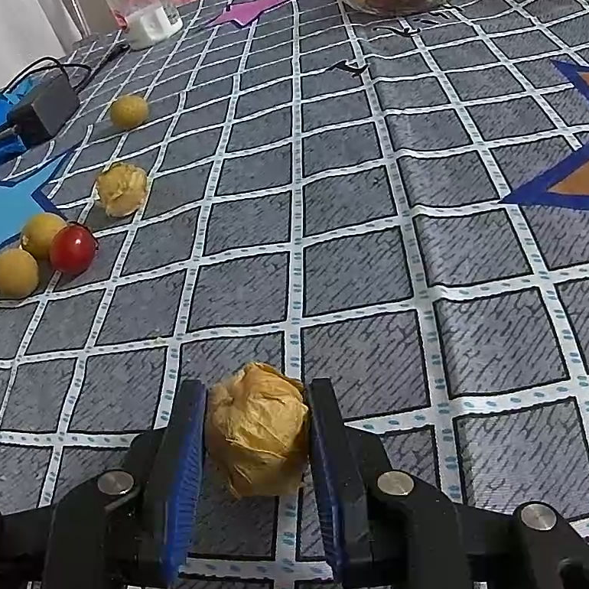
Suppose this picture is shown in an ordinary, unmirrored preview. Does the yellow fruit near (16, 271) appear on the right or left side of the wrinkled tan-yellow fruit near (122, 186)?
left
Turning the picture a quarter turn clockwise, is the yellow fruit near (16, 271) then above or below the wrinkled tan-yellow fruit near (122, 186)?
above
